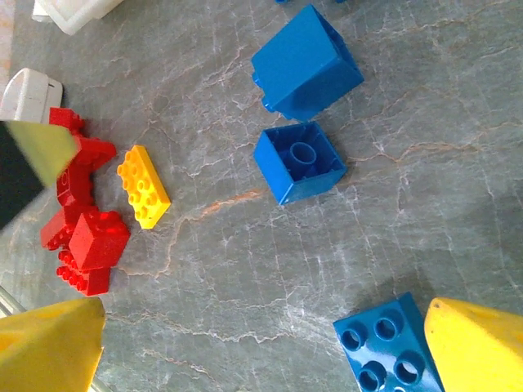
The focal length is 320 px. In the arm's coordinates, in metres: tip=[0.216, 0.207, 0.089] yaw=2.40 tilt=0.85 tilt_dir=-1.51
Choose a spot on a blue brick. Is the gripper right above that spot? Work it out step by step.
Blue brick: pixel (387, 343)
Going straight down, the gripper lands at: (365, 279)
Offset right in the picture: about 0.015 m
Offset up in the picture: about -0.021 m
Picture right, in the arm's axes = (cos(yaw), sin(yaw)) = (cos(2.40), sin(2.40)) = (-0.737, 0.675)
Picture up, in the arm's axes = (-sin(yaw), cos(yaw)) = (-0.675, -0.737)
Move = offset right * picture right + offset up * picture up = 0.015 * (-0.737, 0.675) + (-0.021) * (-0.675, -0.737) = (0.003, 0.026) m
New position = tip + move = (0.216, 0.207) + (0.003, 0.026) = (0.219, 0.233) m
Distance to move = sqrt(0.003^2 + 0.026^2) = 0.026 m
Lined up (within 0.02 m)? 0.026 >= 0.02, so no
